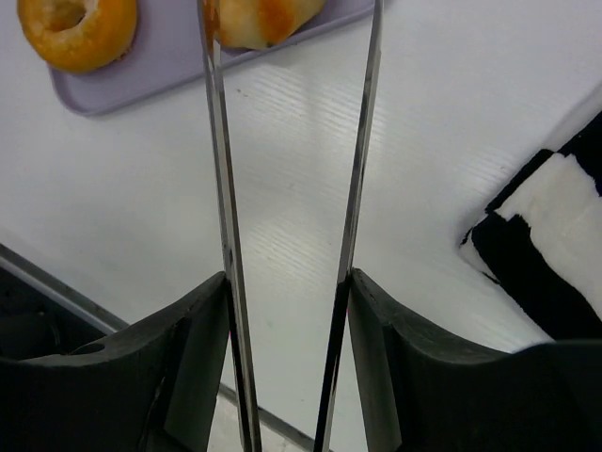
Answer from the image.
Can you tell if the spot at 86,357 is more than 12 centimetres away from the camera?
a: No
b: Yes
a
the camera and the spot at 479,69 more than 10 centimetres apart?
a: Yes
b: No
a
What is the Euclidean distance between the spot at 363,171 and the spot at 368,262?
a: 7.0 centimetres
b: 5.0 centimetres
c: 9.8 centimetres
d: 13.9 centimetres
a
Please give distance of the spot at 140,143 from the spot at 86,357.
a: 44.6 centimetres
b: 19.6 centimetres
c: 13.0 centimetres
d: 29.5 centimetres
d
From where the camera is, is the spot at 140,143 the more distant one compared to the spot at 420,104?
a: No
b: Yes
b
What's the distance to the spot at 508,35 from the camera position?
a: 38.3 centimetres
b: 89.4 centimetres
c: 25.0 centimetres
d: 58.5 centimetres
c
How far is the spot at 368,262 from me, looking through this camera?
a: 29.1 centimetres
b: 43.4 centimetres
a
